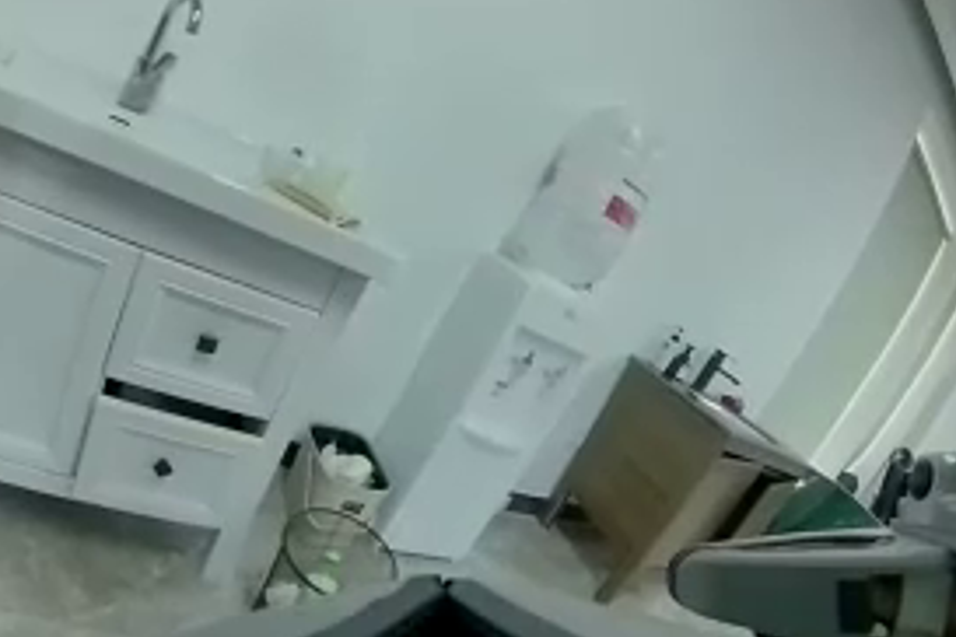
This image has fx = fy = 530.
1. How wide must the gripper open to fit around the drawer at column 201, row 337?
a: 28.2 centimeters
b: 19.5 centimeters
a
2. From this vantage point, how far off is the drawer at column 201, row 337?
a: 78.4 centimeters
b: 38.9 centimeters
a
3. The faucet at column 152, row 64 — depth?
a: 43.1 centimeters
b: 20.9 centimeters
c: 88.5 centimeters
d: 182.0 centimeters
c
